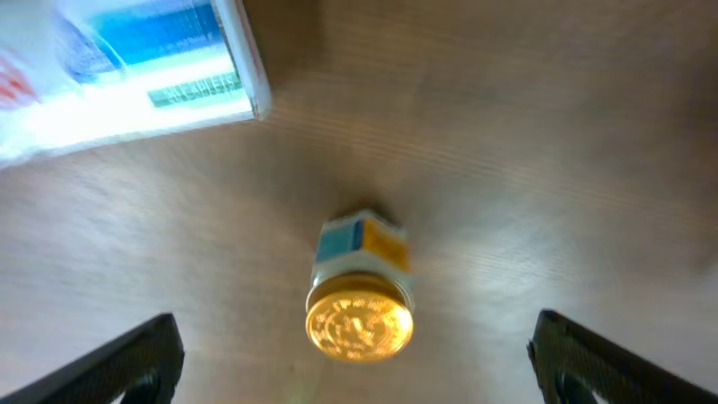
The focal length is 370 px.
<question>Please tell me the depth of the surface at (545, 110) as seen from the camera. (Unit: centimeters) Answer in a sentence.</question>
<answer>In camera coordinates, the surface at (545, 110) has a depth of 14.3 cm.</answer>
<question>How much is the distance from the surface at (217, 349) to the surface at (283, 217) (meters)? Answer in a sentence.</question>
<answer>The distance of the surface at (217, 349) from the surface at (283, 217) is about 0.112 m.</answer>
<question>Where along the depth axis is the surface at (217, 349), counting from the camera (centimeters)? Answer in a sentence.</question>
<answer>The camera sees the surface at (217, 349) at a depth of 22.5 cm.</answer>
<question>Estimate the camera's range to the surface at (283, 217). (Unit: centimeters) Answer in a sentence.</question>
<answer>Along the camera's viewing axis, the surface at (283, 217) is 17.2 cm out.</answer>
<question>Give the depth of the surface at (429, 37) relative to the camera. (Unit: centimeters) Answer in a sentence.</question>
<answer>Along the camera's viewing axis, the surface at (429, 37) is 13.1 cm out.</answer>
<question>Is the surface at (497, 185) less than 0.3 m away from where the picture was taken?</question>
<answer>Yes.</answer>
